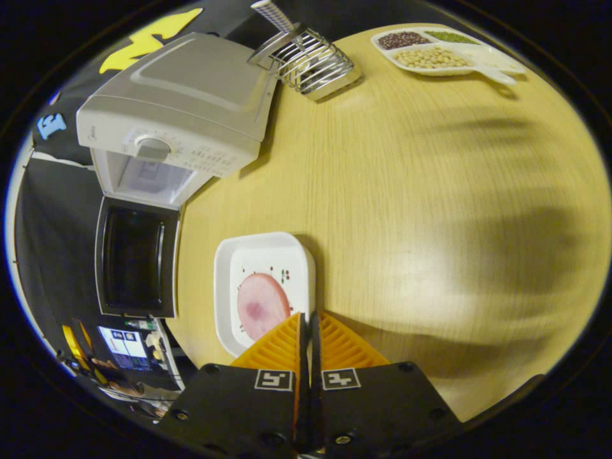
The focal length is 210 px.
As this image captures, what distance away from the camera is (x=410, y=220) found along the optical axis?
10.8 cm

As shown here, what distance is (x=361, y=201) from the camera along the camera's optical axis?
0.438ft

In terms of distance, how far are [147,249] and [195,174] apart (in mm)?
288

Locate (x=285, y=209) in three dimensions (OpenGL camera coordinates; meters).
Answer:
(-0.019, 0.021, -0.187)

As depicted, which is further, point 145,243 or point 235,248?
point 145,243

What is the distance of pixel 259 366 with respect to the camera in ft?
0.245

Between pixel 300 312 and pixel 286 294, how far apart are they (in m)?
0.028

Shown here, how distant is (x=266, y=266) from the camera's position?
18.1 cm

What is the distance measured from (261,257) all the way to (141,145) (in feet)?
0.601

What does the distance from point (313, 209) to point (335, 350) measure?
116 millimetres

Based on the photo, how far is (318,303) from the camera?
14.3 cm

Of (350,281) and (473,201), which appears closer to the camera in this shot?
(473,201)

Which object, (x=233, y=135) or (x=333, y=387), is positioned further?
(x=233, y=135)

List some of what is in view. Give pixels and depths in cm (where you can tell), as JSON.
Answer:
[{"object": "open door", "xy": [135, 265], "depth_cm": 37.8}, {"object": "plate", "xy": [227, 280], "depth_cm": 21.6}, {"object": "wire rack", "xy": [306, 60]}, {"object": "table", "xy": [415, 210], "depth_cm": 10.7}, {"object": "food", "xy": [261, 305], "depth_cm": 17.0}, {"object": "microwave", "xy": [180, 121], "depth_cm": 14.5}]

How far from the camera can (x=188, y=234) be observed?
41.1 cm

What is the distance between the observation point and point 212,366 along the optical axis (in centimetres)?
6.2

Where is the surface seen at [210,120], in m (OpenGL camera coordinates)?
(-0.099, 0.131, -0.170)

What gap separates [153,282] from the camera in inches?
16.08
